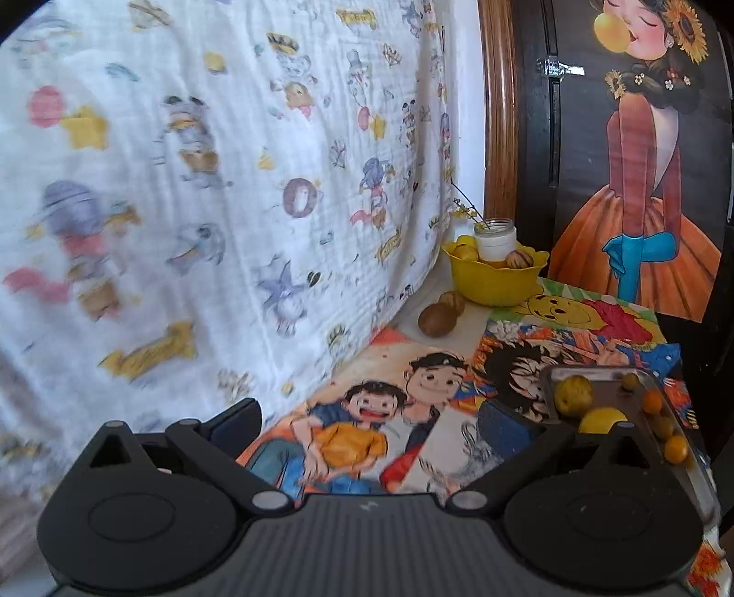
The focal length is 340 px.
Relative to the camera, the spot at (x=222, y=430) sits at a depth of 10.2 centimeters.
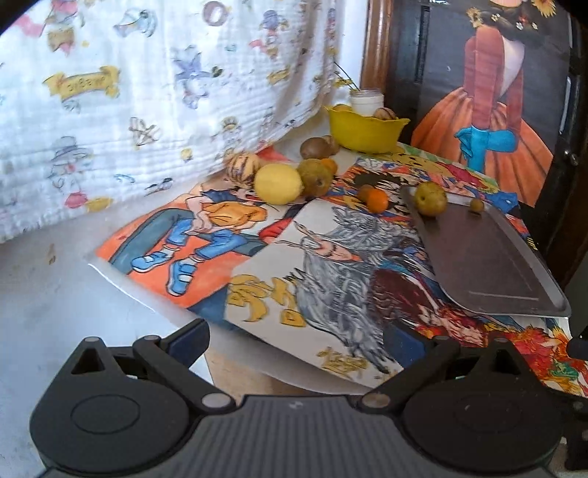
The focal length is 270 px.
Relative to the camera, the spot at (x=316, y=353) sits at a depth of 15.7 centimeters.
